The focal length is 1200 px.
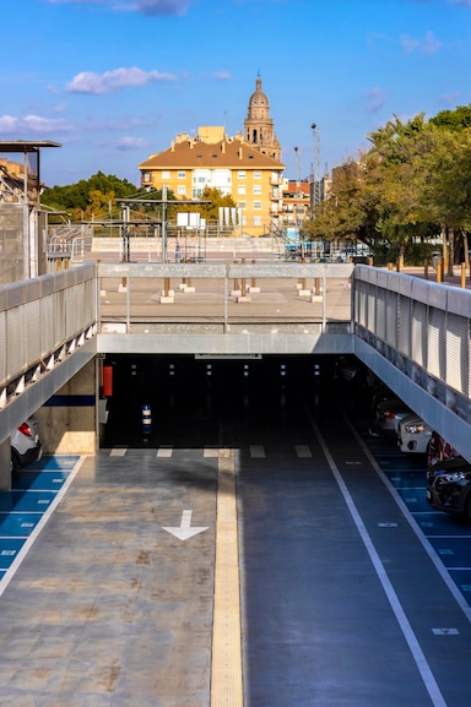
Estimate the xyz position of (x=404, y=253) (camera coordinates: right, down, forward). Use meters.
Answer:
(10.70, -6.38, 76.30)

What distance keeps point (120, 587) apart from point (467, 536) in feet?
24.0

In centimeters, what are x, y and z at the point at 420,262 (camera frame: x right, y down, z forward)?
(1200, -590, 7818)

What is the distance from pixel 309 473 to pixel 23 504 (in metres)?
7.39

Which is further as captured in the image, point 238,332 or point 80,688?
point 238,332

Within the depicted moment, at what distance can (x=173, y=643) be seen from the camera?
1716cm

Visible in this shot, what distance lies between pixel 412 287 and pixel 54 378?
6.89 metres

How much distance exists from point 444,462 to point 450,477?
617 millimetres

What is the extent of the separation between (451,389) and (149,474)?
15117mm

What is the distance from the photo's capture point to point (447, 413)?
15.7m

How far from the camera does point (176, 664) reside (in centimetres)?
1628

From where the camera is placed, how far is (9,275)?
84.8 feet

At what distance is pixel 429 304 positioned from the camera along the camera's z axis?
17.5 metres

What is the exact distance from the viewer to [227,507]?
84.6 ft

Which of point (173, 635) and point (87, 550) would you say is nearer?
point (173, 635)

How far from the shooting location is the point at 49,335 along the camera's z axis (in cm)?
2202

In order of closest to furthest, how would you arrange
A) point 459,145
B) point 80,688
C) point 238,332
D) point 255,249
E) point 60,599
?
point 80,688 < point 60,599 < point 238,332 < point 459,145 < point 255,249

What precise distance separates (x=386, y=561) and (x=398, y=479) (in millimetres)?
7485

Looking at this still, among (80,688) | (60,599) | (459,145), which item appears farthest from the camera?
(459,145)

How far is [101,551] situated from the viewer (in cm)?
2219

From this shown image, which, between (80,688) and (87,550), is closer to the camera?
(80,688)

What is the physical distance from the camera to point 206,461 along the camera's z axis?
31.5 meters

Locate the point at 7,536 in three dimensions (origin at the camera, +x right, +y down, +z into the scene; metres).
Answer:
(-4.43, 3.55, 23.31)
